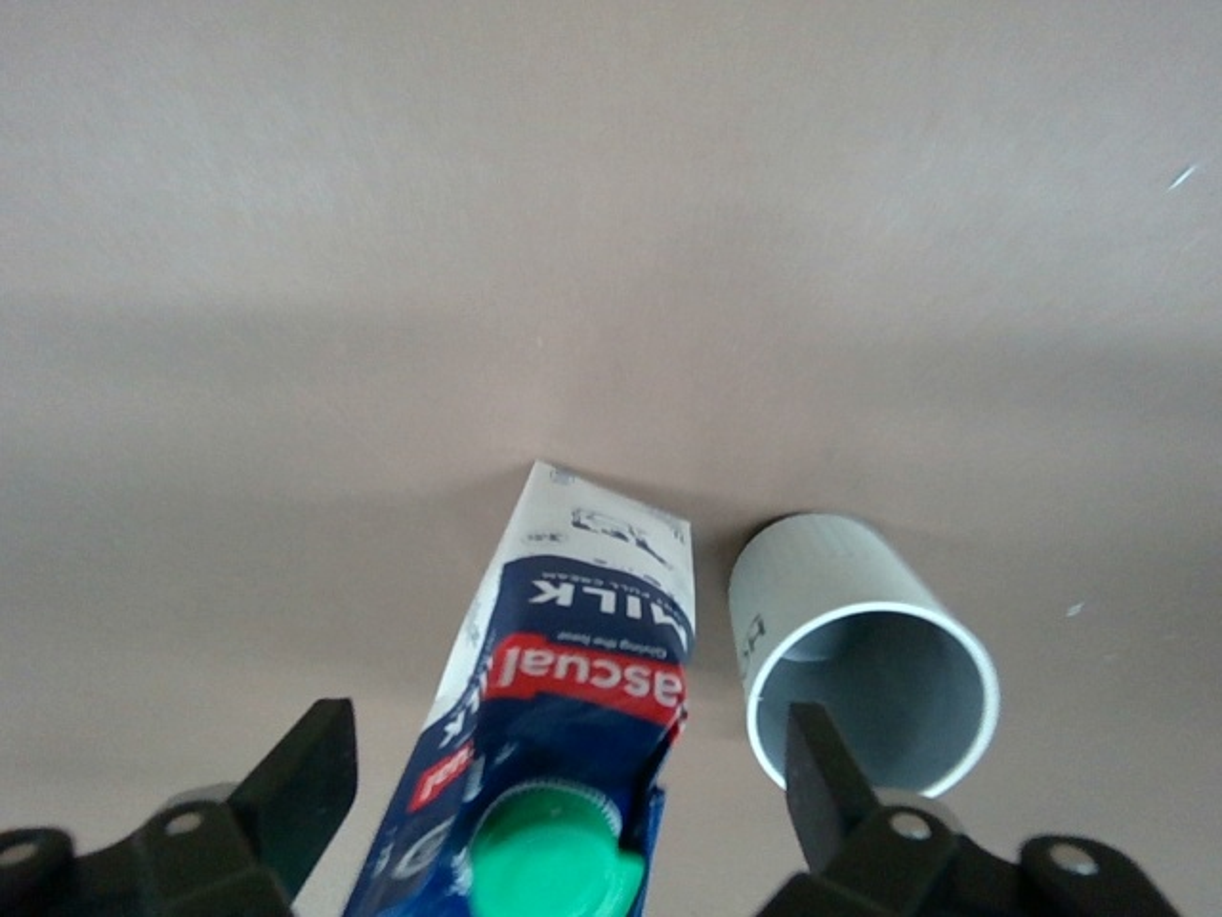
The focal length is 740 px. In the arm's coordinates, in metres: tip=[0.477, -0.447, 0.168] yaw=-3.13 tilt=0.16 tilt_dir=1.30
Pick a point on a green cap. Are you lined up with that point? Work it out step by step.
Green cap: at (548, 858)
Going straight down, the gripper lands at: (570, 746)
Error right in the picture: about -0.002 m
Error up in the picture: about -0.009 m
Picture right, in the arm's axes = (cos(yaw), sin(yaw)) = (cos(-3.13), sin(-3.13)) = (-1.000, -0.012)
Picture up, in the arm's axes = (-sin(yaw), cos(yaw)) = (0.012, -1.000)
Move = error right * picture right + error up * picture up = -0.002 * (-1.000, -0.012) + (-0.009) * (0.012, -1.000) = (0.002, 0.009) m
New position = tip + move = (0.477, -0.447) + (0.002, 0.009) = (0.479, -0.438) m
Length of the move = sqrt(0.002^2 + 0.009^2) = 0.009 m
Lined up (within 0.02 m)? 0.009 < 0.02, so yes
